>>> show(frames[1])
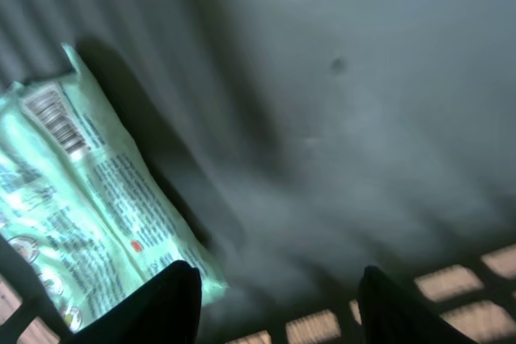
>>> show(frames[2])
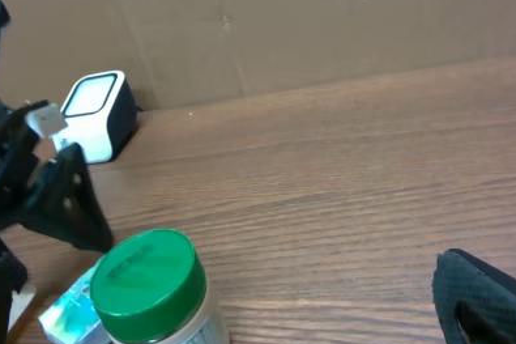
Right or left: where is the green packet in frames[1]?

left

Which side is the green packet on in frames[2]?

left

